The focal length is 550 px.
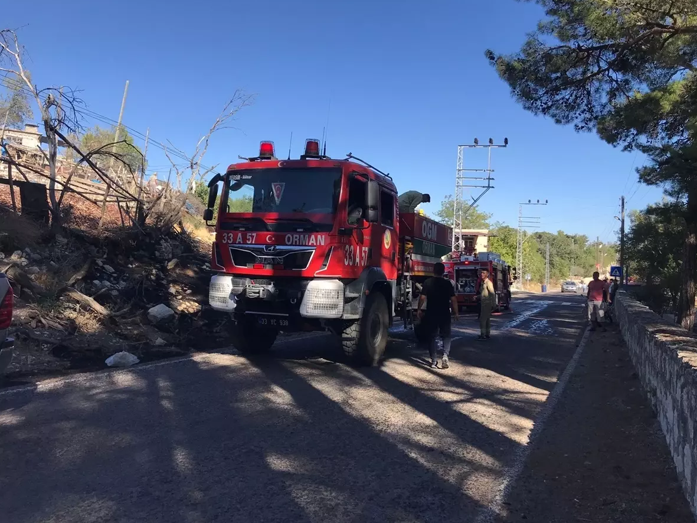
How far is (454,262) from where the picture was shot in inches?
865

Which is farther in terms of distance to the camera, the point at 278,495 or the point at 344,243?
the point at 344,243

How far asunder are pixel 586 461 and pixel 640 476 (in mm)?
468

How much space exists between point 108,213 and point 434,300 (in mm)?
12031

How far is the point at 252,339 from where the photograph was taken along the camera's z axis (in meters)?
9.24

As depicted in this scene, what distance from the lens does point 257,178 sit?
27.9ft

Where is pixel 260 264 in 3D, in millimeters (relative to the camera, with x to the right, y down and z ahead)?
(-1278, 39, 8041)

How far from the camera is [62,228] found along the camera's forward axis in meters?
13.3

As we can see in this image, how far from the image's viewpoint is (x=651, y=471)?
4.67 meters

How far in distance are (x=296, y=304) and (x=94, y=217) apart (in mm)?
10868

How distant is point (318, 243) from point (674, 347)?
14.6 feet

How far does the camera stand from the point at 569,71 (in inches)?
512

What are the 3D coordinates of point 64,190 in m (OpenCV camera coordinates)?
(-6.68, -1.66, 13.00)

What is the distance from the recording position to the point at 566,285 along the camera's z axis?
6565 centimetres

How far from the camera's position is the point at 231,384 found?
23.7 feet

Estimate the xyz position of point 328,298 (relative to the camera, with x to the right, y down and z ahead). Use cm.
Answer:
(-28, 52, 763)

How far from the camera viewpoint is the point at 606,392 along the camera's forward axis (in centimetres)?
779

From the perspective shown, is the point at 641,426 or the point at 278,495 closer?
the point at 278,495

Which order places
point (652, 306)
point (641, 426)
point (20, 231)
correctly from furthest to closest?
point (652, 306) > point (20, 231) > point (641, 426)

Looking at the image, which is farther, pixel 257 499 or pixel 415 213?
pixel 415 213

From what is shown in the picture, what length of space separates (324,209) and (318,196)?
26 cm

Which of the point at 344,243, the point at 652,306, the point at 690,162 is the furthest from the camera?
the point at 652,306

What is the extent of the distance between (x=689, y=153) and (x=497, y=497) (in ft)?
25.4
